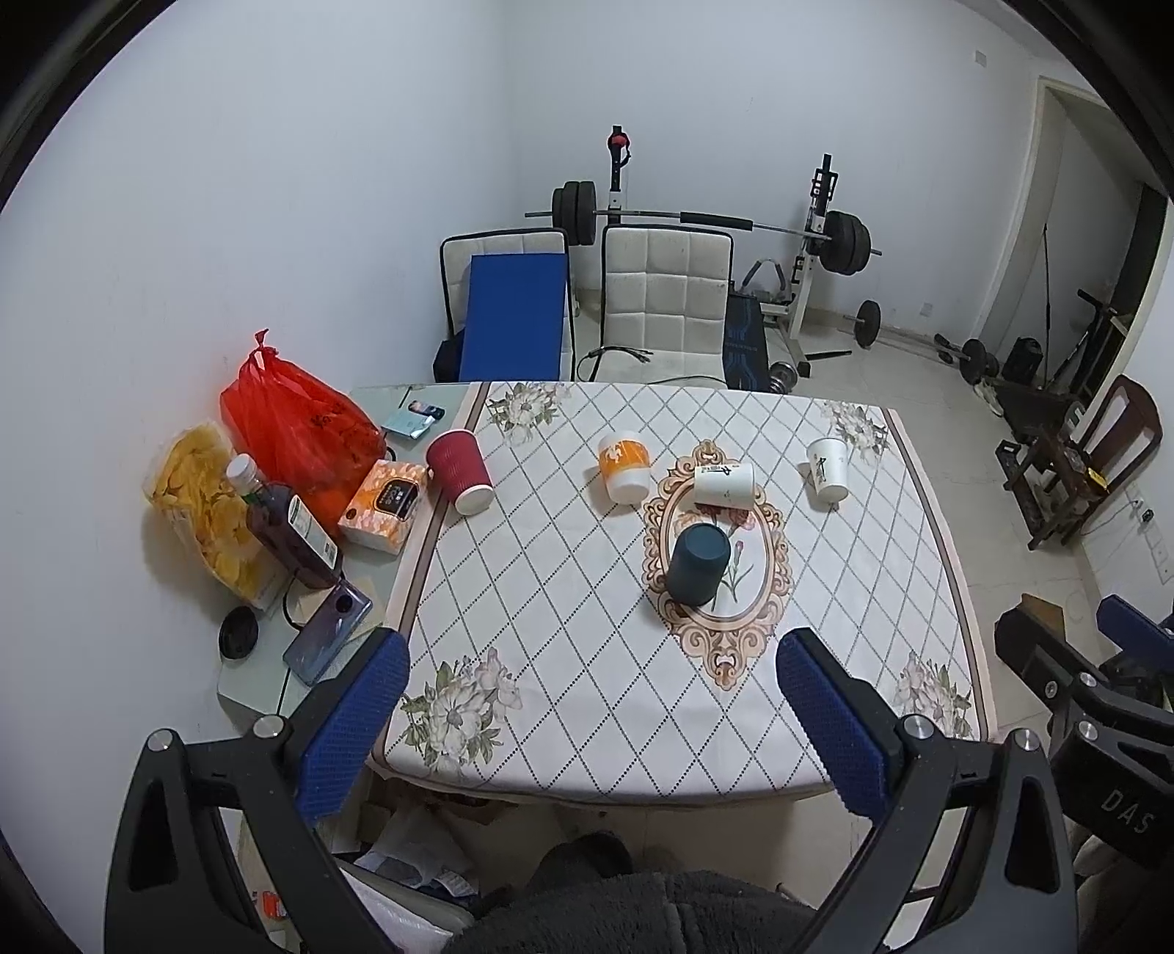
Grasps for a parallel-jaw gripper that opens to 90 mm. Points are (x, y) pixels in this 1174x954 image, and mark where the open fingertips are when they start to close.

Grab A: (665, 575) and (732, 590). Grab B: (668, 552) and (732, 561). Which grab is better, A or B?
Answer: B

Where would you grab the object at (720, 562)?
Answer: [[666, 547], [734, 569]]

